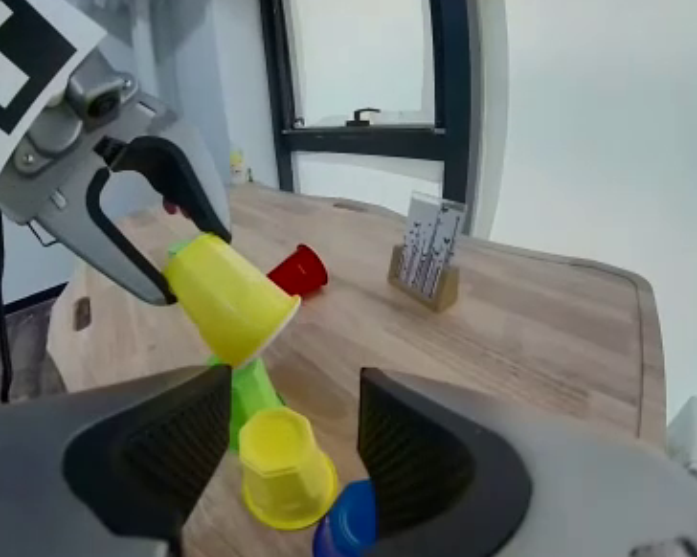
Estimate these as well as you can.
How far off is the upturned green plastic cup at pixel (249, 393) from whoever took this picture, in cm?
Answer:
21.6 centimeters.
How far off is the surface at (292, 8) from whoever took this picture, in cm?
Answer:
95.5 centimeters.
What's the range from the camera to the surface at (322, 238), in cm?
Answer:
62.2 centimeters.
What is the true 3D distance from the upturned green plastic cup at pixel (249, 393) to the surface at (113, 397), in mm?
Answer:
169 millimeters.
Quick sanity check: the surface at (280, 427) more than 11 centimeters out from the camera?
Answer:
Yes.
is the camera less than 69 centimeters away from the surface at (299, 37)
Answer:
No.
